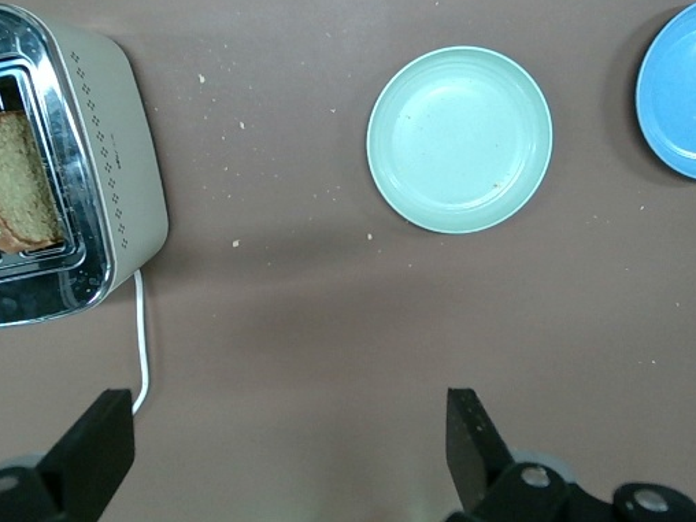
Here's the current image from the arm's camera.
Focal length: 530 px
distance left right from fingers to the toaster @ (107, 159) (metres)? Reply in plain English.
It's 0.172 meters left.
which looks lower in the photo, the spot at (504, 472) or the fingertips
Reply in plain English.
The spot at (504, 472) is lower in the photo.
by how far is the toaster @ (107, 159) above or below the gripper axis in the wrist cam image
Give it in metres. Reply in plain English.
0.070 meters up relative to the gripper axis.
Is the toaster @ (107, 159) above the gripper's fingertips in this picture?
Yes.
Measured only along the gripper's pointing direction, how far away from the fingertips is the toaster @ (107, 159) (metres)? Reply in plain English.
Something like 0.286 meters.
